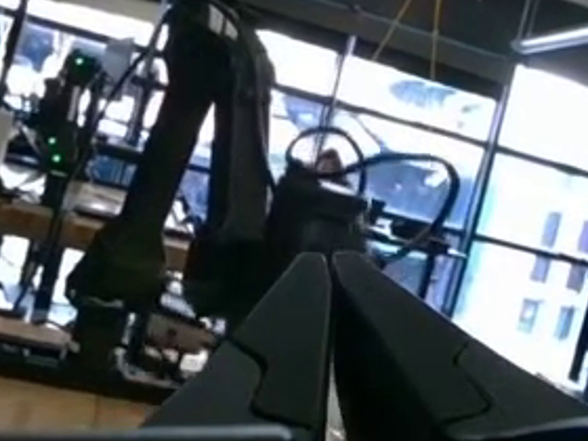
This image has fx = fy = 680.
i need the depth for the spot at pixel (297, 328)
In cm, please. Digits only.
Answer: 7.8
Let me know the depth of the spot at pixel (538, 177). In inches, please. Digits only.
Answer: 192.6
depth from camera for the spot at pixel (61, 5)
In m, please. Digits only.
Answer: 4.177
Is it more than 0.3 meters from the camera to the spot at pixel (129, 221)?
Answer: yes
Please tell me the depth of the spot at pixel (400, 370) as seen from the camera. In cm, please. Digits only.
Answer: 7.1
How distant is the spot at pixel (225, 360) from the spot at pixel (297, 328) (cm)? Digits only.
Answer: 1.0
